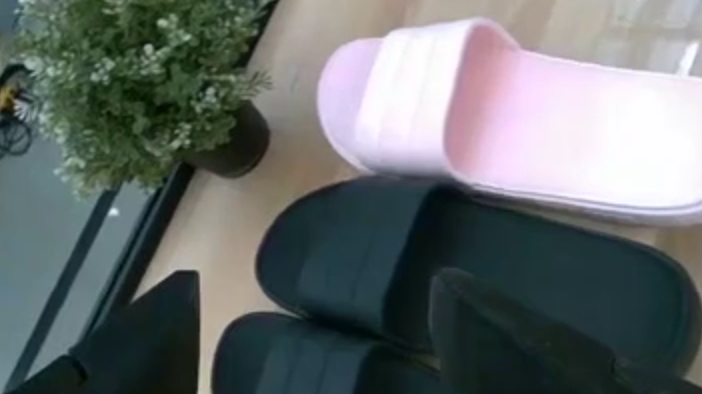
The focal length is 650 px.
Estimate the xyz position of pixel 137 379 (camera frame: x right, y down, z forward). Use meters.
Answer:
(-0.023, 0.019, 0.066)

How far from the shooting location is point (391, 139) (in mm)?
381

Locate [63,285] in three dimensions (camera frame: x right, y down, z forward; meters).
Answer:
(-0.852, 0.262, 1.821)

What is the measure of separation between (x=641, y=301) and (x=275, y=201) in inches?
11.24

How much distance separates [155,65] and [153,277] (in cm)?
23.6

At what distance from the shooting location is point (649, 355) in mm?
310

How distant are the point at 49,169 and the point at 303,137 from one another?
1.797 metres

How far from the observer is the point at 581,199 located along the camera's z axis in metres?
0.352

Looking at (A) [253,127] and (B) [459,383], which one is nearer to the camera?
(B) [459,383]

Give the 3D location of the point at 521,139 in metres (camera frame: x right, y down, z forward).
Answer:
(0.093, -0.033, 0.379)

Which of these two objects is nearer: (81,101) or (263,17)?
(81,101)

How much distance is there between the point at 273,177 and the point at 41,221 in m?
1.715

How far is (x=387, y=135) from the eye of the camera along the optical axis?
384mm

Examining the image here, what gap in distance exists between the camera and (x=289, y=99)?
56.2 centimetres

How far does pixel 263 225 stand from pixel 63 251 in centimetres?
157.9

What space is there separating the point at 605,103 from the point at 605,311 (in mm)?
113

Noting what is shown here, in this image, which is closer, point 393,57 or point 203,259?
point 393,57

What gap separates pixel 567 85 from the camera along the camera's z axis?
1.246 ft

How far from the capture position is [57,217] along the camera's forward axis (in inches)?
76.57

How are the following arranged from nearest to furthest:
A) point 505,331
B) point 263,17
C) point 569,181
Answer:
point 505,331 < point 569,181 < point 263,17

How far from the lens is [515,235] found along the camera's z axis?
0.360m

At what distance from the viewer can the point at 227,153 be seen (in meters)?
0.502

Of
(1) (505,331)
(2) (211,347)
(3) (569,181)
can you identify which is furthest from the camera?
(2) (211,347)
